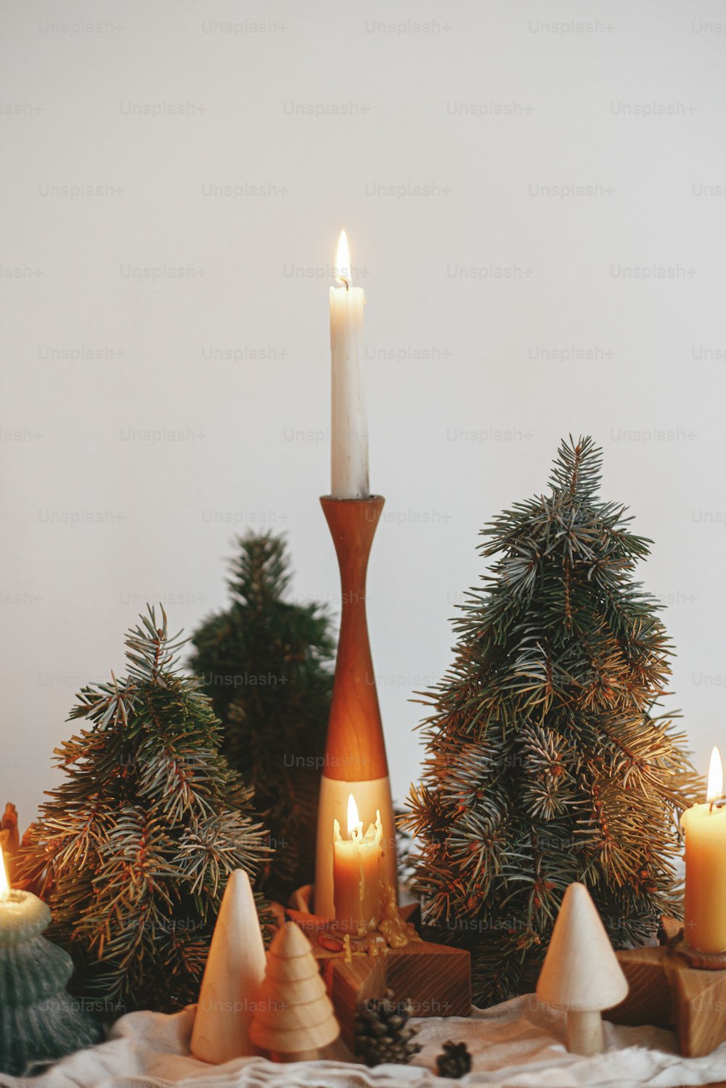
Prompt: How wide does the lit white taper candle at pixel (348, 383) measure (centimetres)?
Response: Approximately 1.9 cm.

Prompt: Which one is closer to the lens, the pine cone at pixel (385, 1031) or the wooden candlestick holder at pixel (354, 704), in this image?
Response: The pine cone.

Prompt: From this photo, how wide is the pine cone at pixel (385, 1031) (centimetres)?
Response: Approximately 3.4 cm.

